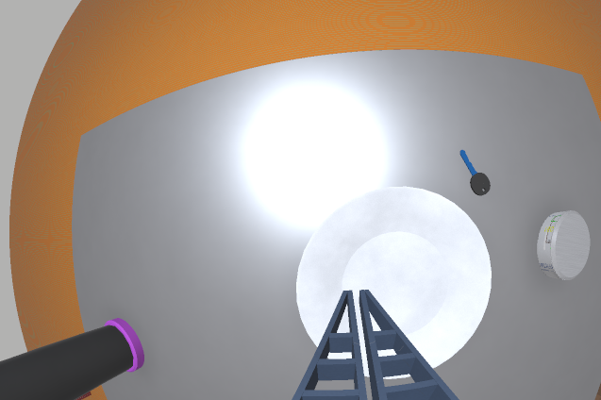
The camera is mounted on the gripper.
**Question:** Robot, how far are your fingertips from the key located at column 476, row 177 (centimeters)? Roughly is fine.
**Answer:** 23 centimeters.

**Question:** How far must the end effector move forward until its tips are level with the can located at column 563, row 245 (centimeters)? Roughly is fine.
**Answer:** 9 centimeters.

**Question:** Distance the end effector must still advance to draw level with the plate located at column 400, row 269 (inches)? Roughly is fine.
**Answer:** 5 inches.

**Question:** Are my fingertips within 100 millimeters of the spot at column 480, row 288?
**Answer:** No.

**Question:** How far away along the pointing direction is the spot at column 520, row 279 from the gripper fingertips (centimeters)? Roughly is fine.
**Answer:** 11 centimeters.

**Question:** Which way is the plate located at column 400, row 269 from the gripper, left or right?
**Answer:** Right.

